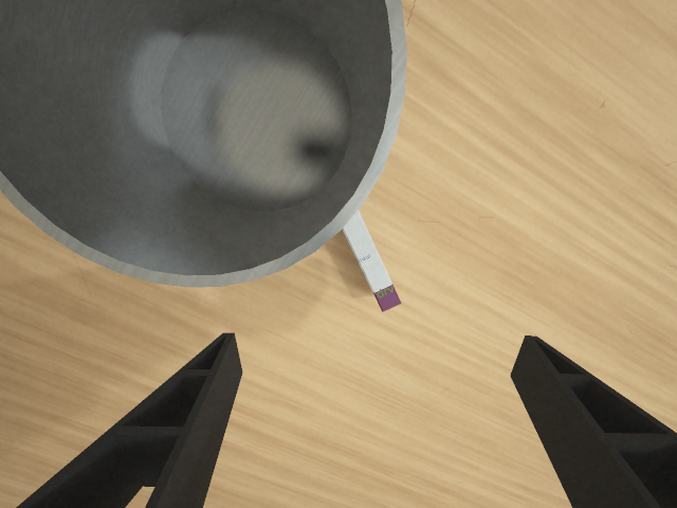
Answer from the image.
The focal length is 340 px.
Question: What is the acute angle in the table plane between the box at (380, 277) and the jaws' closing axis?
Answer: 64 deg

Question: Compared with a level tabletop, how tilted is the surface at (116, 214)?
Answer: 90 deg

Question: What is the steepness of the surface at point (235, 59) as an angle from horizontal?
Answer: 0 deg

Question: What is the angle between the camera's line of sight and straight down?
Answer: 17 deg

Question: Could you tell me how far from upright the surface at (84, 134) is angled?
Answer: 0 deg

